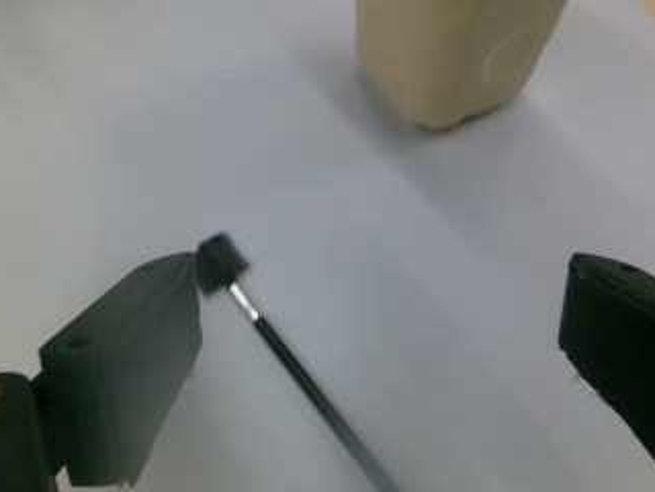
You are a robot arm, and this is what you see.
(1) Depth reading at the surface at (x=541, y=206) in inches? Format: JSON
Solution: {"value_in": 8.9}
(2) Which sits further from the lens, the brush at (x=297, y=370) or the surface at (x=177, y=50)? Format: JSON
Solution: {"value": "surface at (x=177, y=50)"}
(3) camera to the surface at (x=348, y=413) distance pls
I need it in inches. Format: JSON
Solution: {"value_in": 7.3}
(4) What's the camera's distance to the surface at (x=445, y=99) in inches? Format: JSON
Solution: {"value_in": 8.7}
(5) camera to the surface at (x=17, y=224) distance pls
I need it in inches. Format: JSON
Solution: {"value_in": 9.1}
